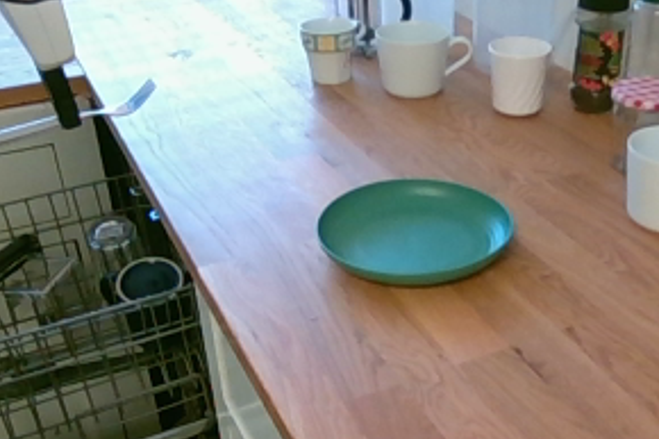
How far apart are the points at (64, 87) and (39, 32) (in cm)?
12.2
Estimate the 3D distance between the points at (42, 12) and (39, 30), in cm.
1.6
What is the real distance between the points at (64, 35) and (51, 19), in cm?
1.8
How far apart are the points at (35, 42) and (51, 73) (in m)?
0.102
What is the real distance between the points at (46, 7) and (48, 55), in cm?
4.3
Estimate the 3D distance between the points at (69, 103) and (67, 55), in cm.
11.8
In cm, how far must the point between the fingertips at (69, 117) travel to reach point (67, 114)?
1.3
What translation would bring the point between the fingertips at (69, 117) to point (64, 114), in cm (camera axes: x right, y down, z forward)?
0.1, 0.0, -1.4
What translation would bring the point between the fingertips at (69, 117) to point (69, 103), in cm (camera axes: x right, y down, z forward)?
0.8, -1.1, -2.0
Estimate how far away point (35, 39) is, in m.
0.801
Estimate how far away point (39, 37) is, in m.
0.802
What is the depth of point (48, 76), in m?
0.900
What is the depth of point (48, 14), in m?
0.799
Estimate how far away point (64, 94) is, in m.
0.922
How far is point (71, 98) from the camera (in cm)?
92.9
